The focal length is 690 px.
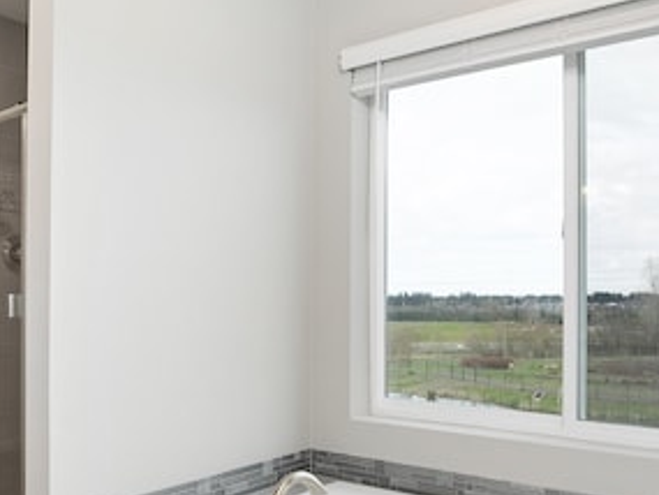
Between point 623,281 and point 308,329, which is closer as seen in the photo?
point 623,281

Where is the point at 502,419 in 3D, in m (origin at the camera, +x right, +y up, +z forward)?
(0.61, -0.61, 2.40)

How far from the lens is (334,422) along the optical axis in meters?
2.70

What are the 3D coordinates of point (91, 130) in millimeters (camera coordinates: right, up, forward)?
(-686, 330, 1985)

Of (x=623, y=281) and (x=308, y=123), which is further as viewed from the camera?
(x=308, y=123)

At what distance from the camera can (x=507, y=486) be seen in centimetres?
225

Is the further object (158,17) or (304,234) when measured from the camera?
(304,234)

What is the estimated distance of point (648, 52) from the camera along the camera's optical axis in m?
2.24

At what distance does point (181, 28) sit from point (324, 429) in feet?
5.17

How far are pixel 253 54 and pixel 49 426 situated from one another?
148cm

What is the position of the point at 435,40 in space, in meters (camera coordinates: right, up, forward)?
(0.37, 0.71, 2.48)

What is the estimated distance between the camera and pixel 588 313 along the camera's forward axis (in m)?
2.27

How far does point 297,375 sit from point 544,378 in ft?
3.07

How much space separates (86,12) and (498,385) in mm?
1796

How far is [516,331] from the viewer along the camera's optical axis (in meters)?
2.43

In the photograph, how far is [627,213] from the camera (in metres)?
2.23

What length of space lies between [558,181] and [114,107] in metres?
1.46

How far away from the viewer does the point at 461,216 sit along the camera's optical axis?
261 cm

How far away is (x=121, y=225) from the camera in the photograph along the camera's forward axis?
2.06 metres

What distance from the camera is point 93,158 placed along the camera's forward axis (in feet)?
6.52

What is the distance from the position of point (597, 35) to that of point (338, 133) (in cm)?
100
